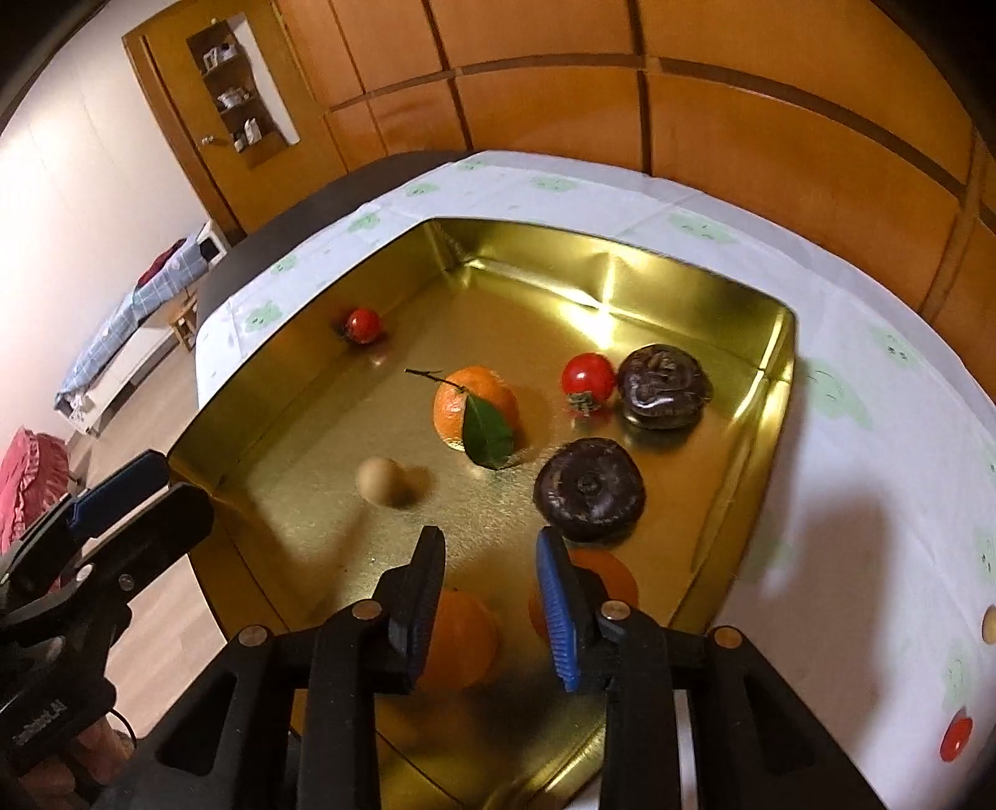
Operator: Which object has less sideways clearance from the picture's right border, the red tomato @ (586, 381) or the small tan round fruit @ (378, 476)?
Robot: The red tomato
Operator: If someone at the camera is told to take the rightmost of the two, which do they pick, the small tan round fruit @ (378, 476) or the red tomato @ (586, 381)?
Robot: The red tomato
